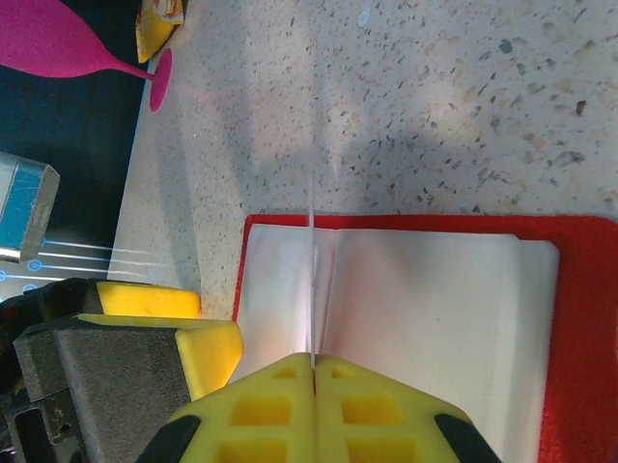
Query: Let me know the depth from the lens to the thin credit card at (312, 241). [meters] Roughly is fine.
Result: About 0.15 meters
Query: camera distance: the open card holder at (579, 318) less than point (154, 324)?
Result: Yep
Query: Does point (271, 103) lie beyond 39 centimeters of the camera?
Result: Nope
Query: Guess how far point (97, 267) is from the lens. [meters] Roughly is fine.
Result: About 0.58 meters
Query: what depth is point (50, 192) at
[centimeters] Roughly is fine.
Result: About 17 centimeters
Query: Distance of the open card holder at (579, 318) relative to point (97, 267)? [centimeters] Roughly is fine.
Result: About 63 centimeters
